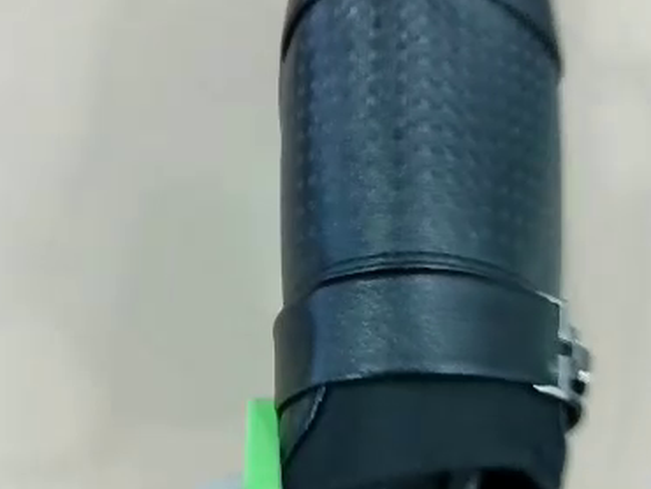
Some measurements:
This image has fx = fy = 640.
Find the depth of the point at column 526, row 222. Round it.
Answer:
about 15 cm
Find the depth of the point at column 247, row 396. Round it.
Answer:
about 36 cm
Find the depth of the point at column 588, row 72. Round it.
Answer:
about 29 cm
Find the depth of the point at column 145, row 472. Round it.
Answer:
about 39 cm
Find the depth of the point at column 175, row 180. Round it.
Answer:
about 35 cm
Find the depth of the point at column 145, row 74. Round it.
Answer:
about 34 cm
